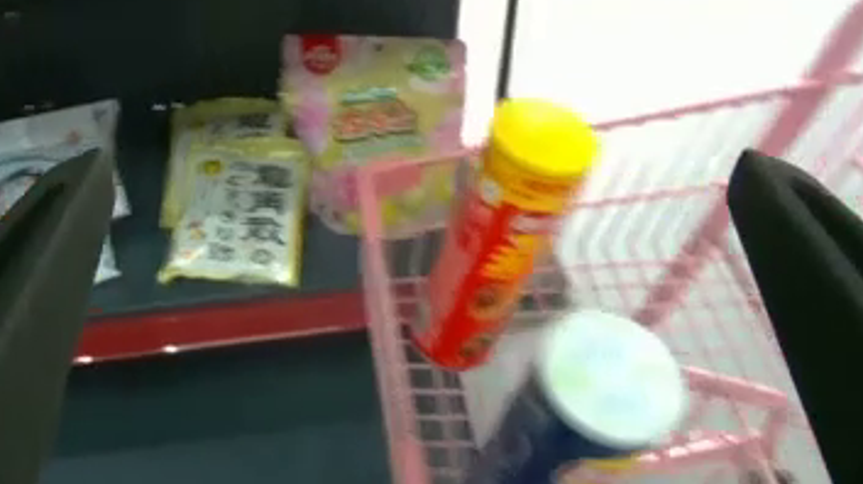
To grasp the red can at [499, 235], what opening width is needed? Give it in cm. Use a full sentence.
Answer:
The real-world width of the red can at [499, 235] is close to 5.7cm.
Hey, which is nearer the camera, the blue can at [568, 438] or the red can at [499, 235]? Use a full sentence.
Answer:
Between the red can at [499, 235] and the blue can at [568, 438], the nearer to the camera turns out to be the blue can.
